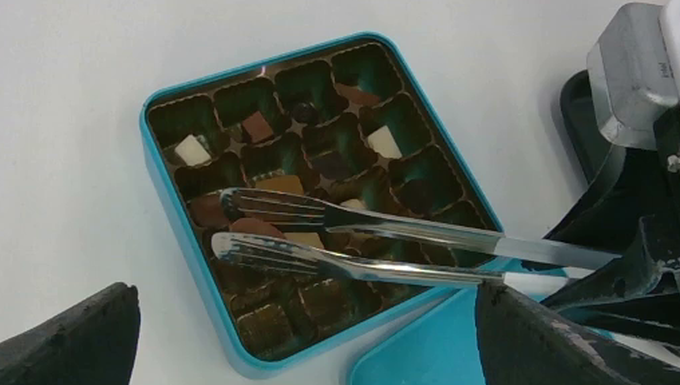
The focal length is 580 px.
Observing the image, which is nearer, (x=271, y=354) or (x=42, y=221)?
(x=271, y=354)

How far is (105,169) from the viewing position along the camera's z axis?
383 mm

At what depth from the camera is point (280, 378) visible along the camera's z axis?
1.163ft

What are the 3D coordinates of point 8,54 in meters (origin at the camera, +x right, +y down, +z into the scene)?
(-0.235, -0.098, 0.400)

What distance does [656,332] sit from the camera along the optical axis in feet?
0.895

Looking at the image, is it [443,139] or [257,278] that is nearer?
[257,278]

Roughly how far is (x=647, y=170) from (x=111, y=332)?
0.214m

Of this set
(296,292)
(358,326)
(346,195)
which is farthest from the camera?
(346,195)

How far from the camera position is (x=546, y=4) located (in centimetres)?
53.9

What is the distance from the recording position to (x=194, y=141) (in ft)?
1.204

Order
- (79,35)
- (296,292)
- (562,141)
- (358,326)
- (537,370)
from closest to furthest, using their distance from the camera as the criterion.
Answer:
(537,370) < (358,326) < (296,292) < (79,35) < (562,141)

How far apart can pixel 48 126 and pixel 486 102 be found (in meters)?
0.331

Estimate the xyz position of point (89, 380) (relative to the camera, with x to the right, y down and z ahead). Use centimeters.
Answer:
(-5.0, 3.7, 11.0)

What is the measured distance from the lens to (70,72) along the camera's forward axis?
1.330 feet

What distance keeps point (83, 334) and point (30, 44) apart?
0.371 m

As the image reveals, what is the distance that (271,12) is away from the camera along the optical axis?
1.527 ft

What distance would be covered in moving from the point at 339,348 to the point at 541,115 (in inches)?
10.24

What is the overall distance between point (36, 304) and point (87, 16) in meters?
0.217

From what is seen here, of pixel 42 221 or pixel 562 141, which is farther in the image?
pixel 562 141

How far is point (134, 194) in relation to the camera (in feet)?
1.249

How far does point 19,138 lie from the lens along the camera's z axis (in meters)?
0.378

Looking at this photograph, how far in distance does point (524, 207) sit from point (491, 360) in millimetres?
331

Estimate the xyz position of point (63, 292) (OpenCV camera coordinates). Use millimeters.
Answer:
(-171, 62, 346)
